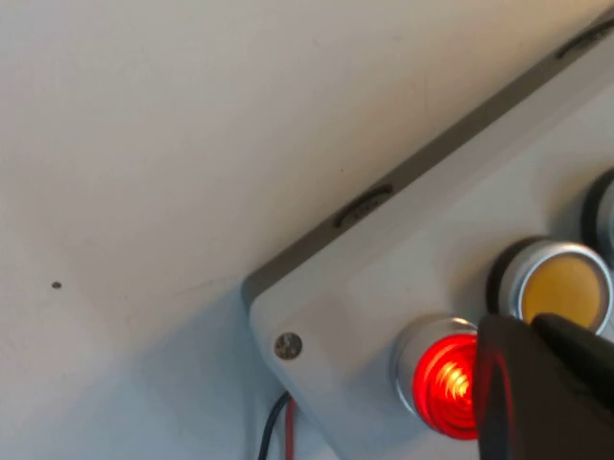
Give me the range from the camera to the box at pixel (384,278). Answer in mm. 139 mm.
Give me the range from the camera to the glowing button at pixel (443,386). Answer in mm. 130 mm.
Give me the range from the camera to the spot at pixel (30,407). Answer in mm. 198 mm.
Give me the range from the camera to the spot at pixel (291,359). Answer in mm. 138 mm.
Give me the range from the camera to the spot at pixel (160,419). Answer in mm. 206 mm.
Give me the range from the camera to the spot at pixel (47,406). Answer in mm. 199 mm.
